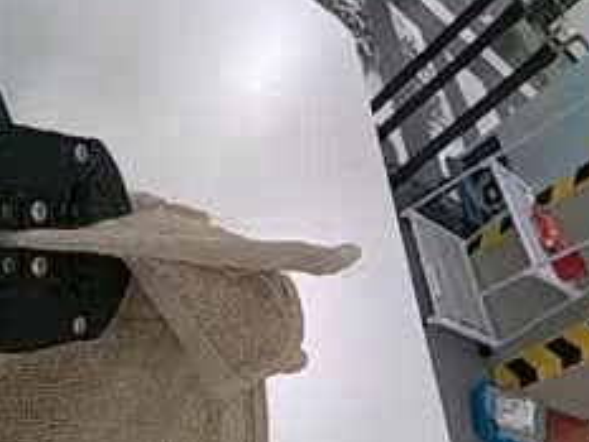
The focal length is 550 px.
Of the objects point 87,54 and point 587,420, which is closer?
point 87,54

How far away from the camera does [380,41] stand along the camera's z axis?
3733 mm

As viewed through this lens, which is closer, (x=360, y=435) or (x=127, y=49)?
(x=360, y=435)

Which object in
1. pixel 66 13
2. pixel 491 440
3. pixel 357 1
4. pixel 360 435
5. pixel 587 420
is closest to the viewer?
pixel 360 435

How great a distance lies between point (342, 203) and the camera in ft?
1.790

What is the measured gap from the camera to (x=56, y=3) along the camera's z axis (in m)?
0.459

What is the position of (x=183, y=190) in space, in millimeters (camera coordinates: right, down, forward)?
(-84, -23, 424)

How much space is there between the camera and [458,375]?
2.039 m

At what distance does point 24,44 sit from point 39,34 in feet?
0.068

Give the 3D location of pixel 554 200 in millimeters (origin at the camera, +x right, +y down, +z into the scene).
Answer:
(1098, -85, 2264)

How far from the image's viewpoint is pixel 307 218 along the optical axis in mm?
497

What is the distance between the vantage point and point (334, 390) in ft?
1.291

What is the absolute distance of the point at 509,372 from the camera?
2.147 meters

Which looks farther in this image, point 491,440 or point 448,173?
point 448,173

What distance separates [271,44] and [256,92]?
4.51 inches

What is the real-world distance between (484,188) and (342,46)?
2.025 meters

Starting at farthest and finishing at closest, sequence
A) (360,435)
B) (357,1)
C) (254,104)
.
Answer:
(357,1) → (254,104) → (360,435)

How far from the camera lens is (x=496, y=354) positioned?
219.3cm

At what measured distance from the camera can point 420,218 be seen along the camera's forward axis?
2.364 meters

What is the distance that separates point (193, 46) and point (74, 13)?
11.8 centimetres

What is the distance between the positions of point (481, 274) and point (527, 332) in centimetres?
35.6

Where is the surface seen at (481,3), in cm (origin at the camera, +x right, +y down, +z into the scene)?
(68.2, -79.2, 198.3)

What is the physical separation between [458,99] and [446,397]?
2.819m
